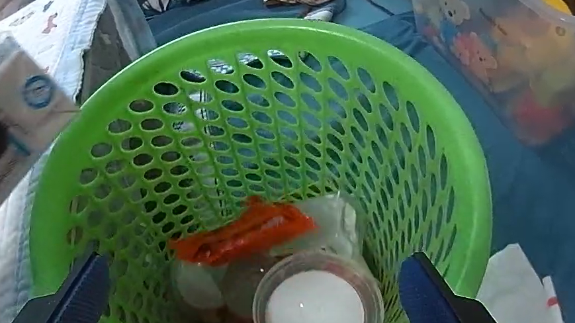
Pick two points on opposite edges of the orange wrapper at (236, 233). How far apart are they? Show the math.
Real size ≈ 11.4 cm
Opposite edges: (177, 258), (298, 208)
Apparent size = √((298 − 177)² + (258 − 208)²) = 131 px
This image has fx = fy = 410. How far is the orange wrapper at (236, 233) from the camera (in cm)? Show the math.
Distance = focal length × real size / apparent size = 410 × 11.4 / 131 = 35.7 cm
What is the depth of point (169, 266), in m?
0.358
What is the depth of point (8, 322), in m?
0.199
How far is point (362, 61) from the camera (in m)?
0.278
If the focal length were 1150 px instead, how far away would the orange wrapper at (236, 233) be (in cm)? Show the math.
Distance = focal length × real size / apparent size = 1150 × 11.4 / 131 = 100.1 cm
